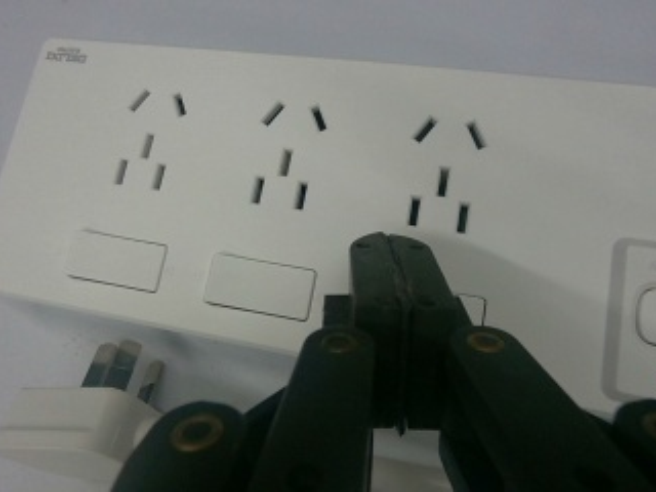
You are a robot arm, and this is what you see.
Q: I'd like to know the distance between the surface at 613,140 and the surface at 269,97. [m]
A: 0.095 m
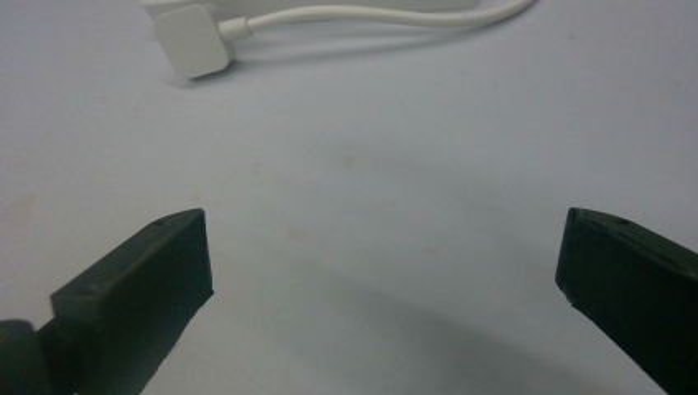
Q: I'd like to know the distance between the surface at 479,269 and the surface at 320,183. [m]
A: 0.081 m
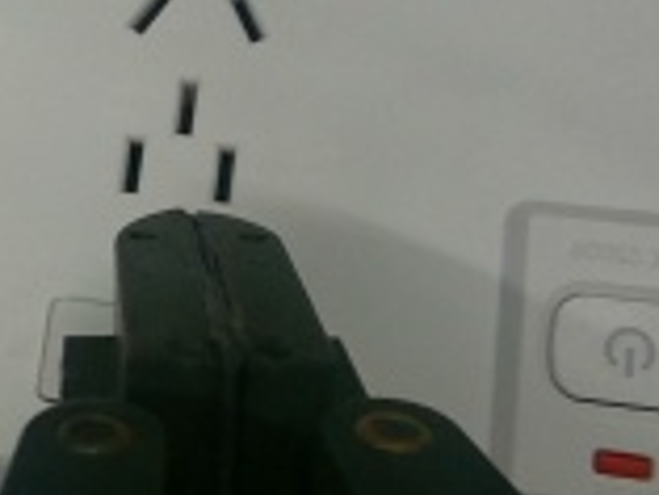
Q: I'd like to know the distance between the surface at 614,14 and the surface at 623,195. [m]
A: 0.025 m
